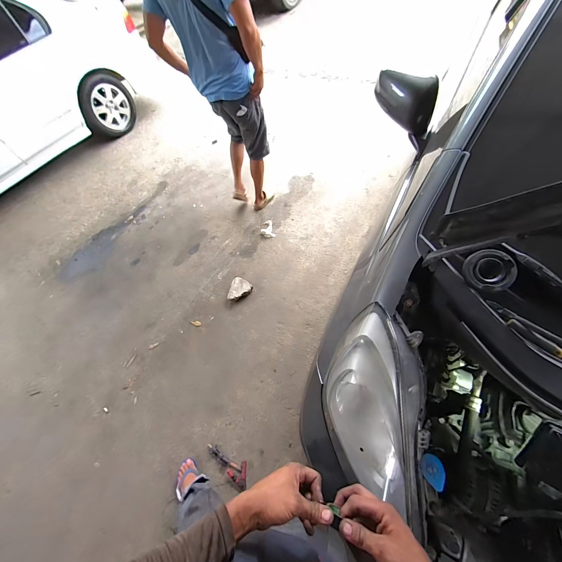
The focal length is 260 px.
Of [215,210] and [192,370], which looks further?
[215,210]

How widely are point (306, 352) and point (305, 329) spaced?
0.148m

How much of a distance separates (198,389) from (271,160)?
2.216 metres

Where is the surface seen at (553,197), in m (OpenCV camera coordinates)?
(0.325, -0.100, 0.308)

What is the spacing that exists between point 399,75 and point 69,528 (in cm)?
236.6

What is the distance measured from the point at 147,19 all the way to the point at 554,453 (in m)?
2.174

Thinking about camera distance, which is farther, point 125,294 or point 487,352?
point 125,294

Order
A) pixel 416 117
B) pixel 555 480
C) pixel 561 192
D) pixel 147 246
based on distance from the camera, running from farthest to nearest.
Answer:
pixel 147 246 > pixel 416 117 > pixel 555 480 > pixel 561 192

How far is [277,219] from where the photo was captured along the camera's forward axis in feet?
7.187

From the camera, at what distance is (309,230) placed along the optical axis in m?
2.073

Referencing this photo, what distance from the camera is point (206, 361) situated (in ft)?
5.157

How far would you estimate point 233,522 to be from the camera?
1.219ft

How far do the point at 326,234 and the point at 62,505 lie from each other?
86.50 inches

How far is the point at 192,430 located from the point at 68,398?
89.8 centimetres

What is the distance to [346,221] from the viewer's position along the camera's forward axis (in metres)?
2.082

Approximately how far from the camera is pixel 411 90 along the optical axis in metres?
0.850

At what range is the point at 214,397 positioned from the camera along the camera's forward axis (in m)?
1.451

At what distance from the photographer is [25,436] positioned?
1.543 m

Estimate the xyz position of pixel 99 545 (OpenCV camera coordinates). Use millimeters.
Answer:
(-833, 1214, 1183)

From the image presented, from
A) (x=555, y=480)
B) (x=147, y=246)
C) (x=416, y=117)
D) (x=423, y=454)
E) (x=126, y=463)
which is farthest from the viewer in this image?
(x=147, y=246)

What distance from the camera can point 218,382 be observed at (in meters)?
1.489

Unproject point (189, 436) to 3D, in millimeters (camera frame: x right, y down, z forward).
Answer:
(-481, 820, 1355)

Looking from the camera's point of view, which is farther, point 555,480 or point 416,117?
point 416,117
